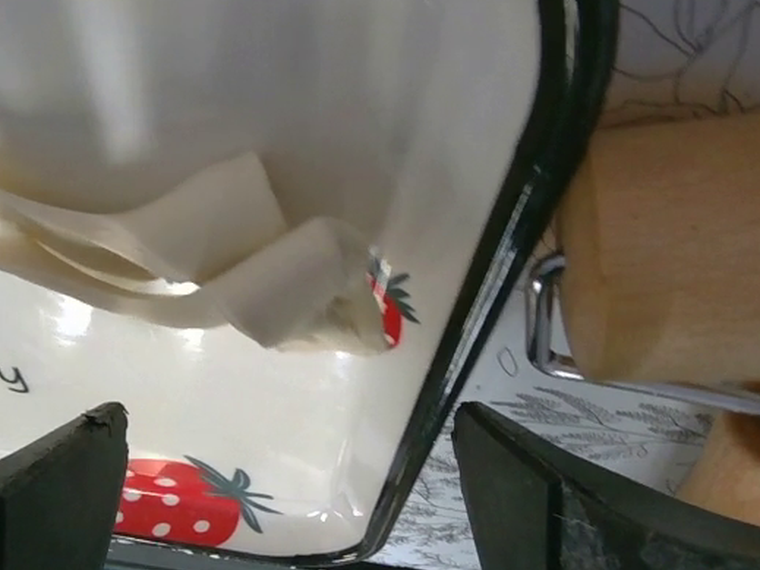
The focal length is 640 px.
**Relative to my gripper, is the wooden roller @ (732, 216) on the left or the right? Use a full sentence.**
Relative to the gripper, the wooden roller @ (732, 216) is on the right.

